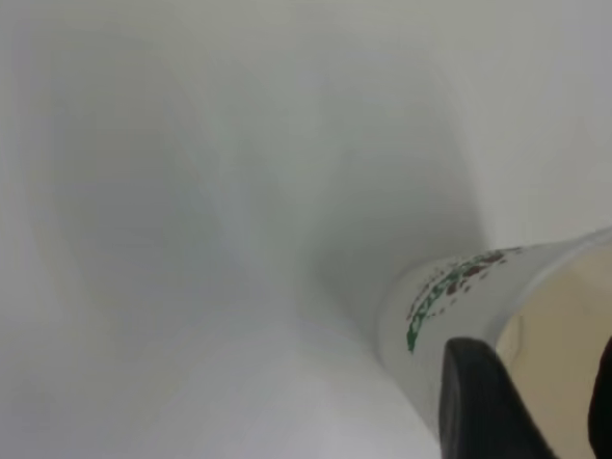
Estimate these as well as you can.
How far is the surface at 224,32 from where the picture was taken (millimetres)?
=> 256 millimetres
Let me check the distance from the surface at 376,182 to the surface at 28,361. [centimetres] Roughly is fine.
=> 16 centimetres
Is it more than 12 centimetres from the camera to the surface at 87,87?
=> yes
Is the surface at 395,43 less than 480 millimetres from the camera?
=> yes
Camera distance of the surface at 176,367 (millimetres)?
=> 259 millimetres
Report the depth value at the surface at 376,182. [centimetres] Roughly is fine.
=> 27 centimetres
